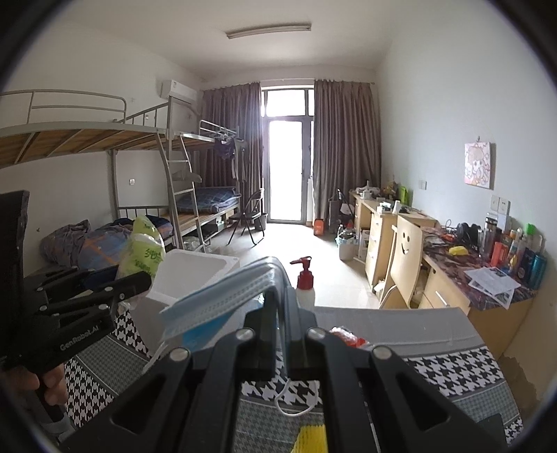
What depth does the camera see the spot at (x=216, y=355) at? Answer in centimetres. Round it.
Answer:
Roughly 7 cm
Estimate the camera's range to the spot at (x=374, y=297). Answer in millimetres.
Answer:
Roughly 1671 mm
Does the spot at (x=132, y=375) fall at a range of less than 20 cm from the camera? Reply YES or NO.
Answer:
NO
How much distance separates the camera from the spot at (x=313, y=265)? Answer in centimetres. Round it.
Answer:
Roughly 228 cm
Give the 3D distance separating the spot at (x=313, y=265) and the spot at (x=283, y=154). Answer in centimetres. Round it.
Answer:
Roughly 215 cm
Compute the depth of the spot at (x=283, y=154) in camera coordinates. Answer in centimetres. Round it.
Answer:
Roughly 352 cm
